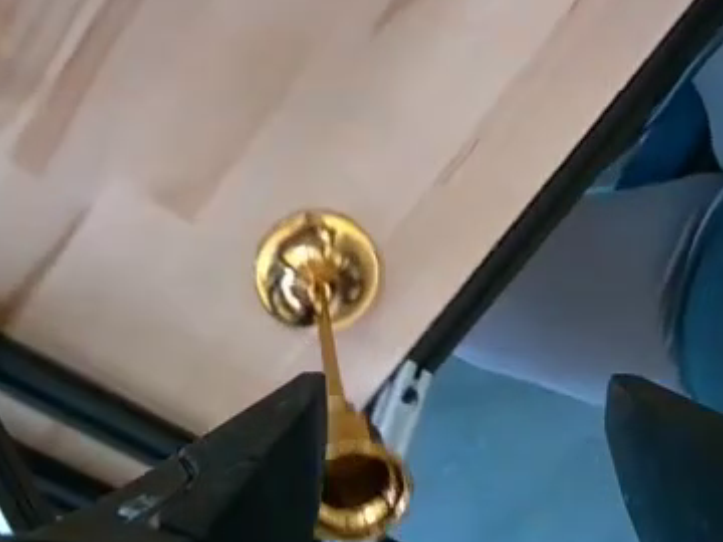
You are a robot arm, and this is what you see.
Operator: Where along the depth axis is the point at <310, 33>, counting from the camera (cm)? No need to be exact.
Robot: Approx. 32 cm
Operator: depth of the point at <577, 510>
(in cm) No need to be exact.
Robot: Approx. 154 cm
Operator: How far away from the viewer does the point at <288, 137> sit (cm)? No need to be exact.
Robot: Approx. 34 cm
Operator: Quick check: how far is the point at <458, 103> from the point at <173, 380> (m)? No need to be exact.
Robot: Approx. 0.22 m
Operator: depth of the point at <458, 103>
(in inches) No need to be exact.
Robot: Approx. 13 in
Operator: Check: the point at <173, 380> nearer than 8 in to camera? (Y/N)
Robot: N
